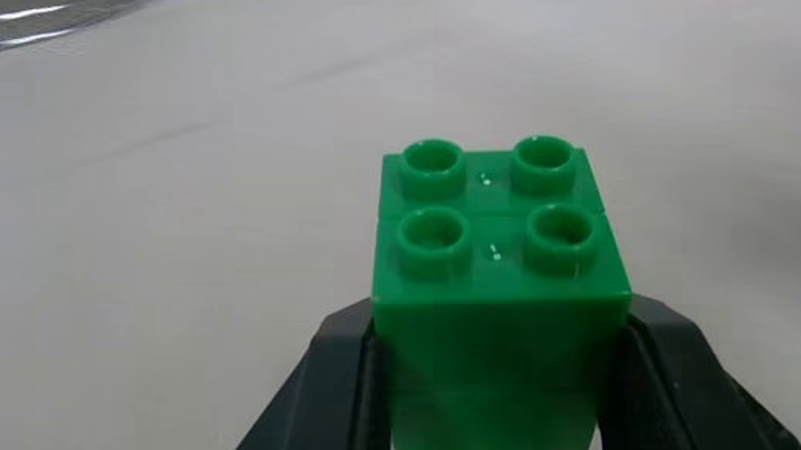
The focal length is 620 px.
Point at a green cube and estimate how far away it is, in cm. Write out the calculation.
Location: (500, 294)
Edges: (372, 300), (628, 293)
Size in pixels = sqrt((628 - 372)**2 + (300 - 293)**2) = 256 px
True size ~ 3.2 cm
Distance = focal length * true size / size in pixels = 620 * 3.2 / 256 = 7.8 cm
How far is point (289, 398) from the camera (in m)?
0.070
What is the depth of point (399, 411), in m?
0.092
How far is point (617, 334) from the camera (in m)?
0.080
